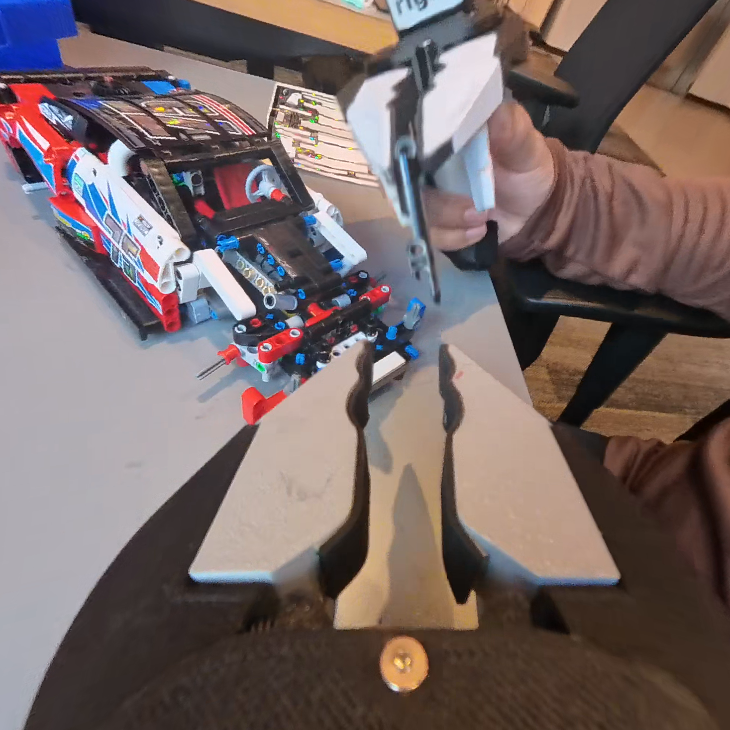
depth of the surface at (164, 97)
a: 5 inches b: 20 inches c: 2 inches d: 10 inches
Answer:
d
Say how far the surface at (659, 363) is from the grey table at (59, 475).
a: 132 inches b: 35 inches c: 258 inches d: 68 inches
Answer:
d
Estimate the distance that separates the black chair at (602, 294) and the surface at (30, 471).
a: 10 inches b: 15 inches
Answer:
b
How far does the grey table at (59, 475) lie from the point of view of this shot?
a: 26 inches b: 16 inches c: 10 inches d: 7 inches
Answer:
d
